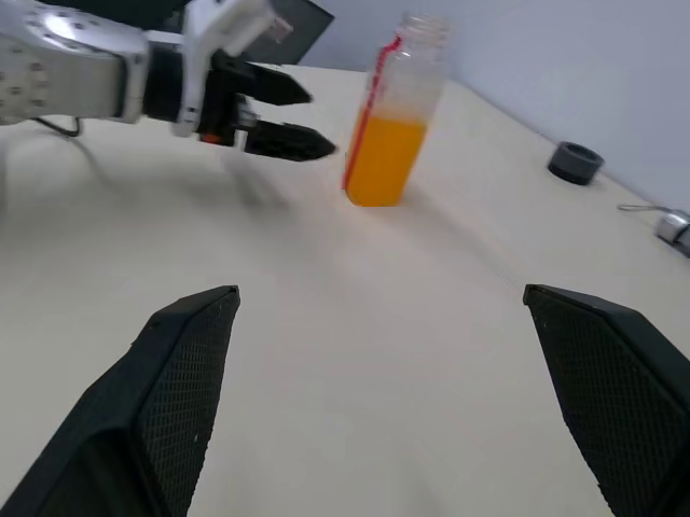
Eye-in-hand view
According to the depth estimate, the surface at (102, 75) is 272 mm from the camera.
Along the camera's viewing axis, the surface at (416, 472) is 210 mm out.
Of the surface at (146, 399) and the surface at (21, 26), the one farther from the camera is the surface at (21, 26).
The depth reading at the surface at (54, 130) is 374 mm.
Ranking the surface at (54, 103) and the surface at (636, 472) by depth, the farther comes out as the surface at (54, 103).
